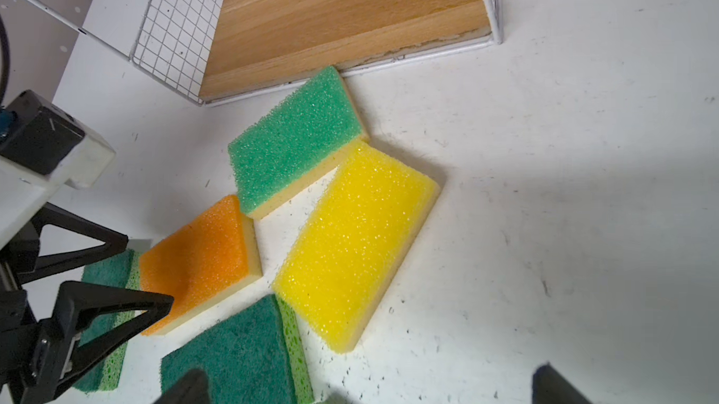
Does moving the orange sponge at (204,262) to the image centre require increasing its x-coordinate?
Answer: yes
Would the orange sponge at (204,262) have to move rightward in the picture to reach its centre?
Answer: yes
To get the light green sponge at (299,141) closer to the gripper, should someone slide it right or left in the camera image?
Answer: right
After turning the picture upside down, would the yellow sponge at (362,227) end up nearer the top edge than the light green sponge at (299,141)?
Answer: yes
